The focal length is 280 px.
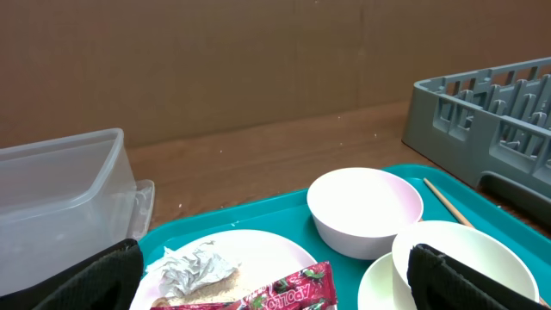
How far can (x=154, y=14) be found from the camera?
49.0cm

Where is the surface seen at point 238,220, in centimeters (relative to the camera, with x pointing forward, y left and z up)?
(35.9, 4.9, -8.3)

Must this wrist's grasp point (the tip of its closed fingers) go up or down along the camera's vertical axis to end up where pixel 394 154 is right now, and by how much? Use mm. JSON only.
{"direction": "up", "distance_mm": 36}

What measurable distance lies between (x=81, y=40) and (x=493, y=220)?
2.201 feet

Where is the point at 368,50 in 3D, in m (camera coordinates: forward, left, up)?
(0.604, -0.201, 0.229)

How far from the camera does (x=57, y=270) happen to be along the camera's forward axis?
11.56 inches

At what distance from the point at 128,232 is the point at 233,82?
0.347 m

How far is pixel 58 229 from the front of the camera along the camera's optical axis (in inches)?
10.24

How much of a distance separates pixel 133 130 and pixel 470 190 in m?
0.591

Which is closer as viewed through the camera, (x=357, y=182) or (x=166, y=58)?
(x=357, y=182)

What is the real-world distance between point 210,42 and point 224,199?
30.9cm

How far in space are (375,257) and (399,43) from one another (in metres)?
0.514

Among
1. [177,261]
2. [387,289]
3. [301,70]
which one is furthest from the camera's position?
[301,70]

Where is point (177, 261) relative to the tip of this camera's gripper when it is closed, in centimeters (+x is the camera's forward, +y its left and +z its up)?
(16.2, 9.0, -6.4)

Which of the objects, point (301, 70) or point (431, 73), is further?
point (431, 73)

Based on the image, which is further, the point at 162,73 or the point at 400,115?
the point at 400,115

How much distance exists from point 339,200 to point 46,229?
0.310 metres

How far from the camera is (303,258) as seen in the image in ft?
0.913

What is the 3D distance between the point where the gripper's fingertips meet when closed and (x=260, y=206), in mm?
274

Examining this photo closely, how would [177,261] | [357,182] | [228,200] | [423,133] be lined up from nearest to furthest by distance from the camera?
[177,261], [357,182], [228,200], [423,133]

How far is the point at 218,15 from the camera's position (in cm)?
51.2

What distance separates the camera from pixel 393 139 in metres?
0.516

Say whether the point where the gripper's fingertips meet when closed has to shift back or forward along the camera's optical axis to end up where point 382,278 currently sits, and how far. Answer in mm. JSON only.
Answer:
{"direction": "forward", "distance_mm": 137}

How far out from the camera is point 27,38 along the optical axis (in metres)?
0.468

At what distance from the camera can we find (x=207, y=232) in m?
0.347

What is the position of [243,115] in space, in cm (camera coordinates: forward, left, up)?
(60.9, 7.2, 8.7)

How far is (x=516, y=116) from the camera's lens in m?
0.514
